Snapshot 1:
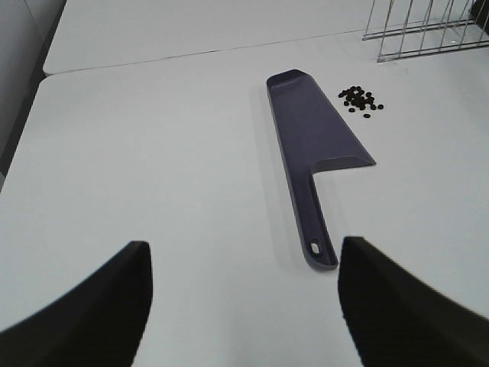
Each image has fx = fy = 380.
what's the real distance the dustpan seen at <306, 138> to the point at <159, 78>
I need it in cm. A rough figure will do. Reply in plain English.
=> That's roughly 28 centimetres.
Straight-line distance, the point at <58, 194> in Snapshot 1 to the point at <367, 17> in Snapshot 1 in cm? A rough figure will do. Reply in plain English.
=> The distance is about 61 centimetres.
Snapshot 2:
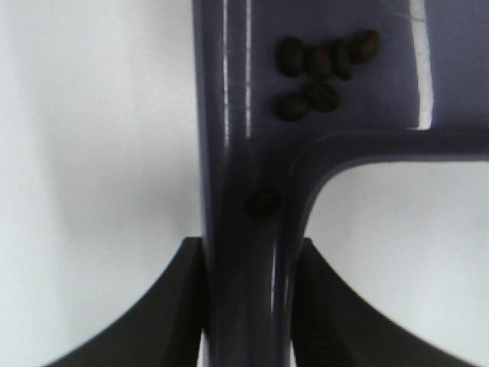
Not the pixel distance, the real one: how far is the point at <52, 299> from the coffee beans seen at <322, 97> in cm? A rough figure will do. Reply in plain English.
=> About 15 centimetres, straight-line.
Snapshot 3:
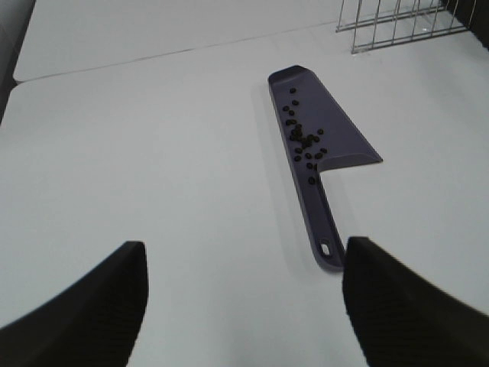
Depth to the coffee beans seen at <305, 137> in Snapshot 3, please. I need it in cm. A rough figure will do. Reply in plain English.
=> 51 centimetres or so.
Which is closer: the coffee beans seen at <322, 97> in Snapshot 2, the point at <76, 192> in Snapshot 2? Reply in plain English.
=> The coffee beans seen at <322, 97> in Snapshot 2 is in front.
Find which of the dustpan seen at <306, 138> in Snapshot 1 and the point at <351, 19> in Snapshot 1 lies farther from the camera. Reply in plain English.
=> The point at <351, 19> in Snapshot 1 is further.
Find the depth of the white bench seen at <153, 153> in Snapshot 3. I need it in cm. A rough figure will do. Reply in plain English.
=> It's 52 centimetres away.
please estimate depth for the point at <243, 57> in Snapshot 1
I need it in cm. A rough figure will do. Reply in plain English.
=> It's 66 centimetres away.
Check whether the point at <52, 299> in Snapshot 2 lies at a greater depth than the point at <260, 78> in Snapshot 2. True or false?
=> True.
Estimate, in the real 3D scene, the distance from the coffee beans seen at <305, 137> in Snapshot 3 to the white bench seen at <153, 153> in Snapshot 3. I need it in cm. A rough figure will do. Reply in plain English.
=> Estimated: 21 centimetres.
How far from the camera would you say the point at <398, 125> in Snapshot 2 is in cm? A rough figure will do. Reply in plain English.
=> The depth is 13 centimetres.
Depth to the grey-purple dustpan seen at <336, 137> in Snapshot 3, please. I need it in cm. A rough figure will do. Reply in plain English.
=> Somewhere near 51 centimetres.
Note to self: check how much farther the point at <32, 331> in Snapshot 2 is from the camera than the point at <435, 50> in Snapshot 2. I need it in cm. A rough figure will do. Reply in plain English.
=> By about 4 centimetres.
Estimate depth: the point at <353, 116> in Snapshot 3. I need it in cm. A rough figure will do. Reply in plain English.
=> Around 53 centimetres.
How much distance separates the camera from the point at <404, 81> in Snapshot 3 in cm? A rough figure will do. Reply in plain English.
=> 57 centimetres, roughly.
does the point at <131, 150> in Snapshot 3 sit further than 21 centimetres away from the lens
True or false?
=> True.
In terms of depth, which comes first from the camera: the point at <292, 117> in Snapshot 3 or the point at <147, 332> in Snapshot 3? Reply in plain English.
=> The nearer one is the point at <147, 332> in Snapshot 3.
